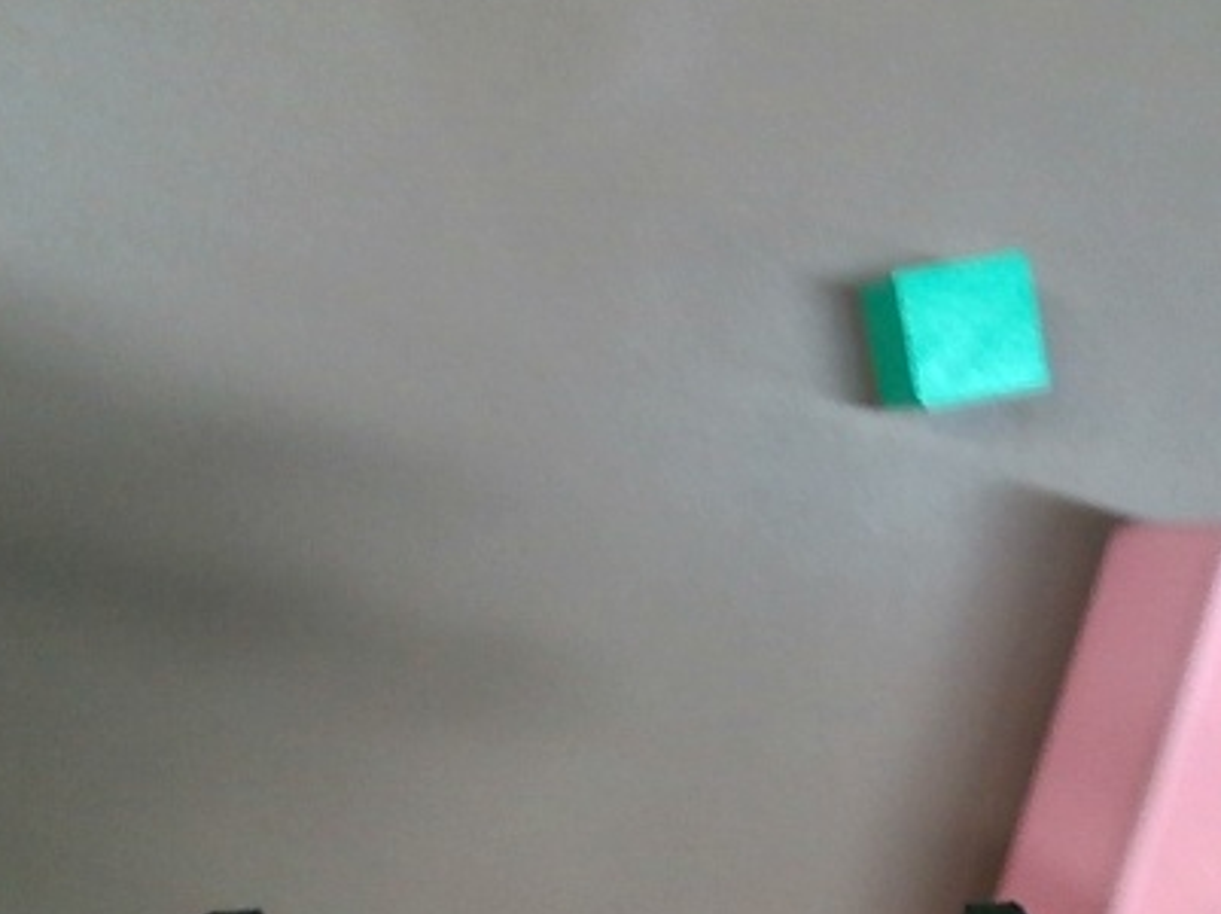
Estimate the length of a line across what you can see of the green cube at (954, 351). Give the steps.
Actual size: about 5.2 cm
Endpoints: (939, 259), (963, 407)
Apparent size = sqrt((963 - 939)^2 + (407 - 259)^2) = 150 px
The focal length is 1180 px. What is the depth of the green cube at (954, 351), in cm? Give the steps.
Depth = focal length * actual size / apparent size = 1180 * 5.2 / 150 = 40.9 cm
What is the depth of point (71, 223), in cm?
41.9
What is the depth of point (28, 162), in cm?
41.5
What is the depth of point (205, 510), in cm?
43.2
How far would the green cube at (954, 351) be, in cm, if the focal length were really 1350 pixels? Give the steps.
Depth = focal length * actual size / apparent size = 1350 * 5.2 / 150 = 46.8 cm
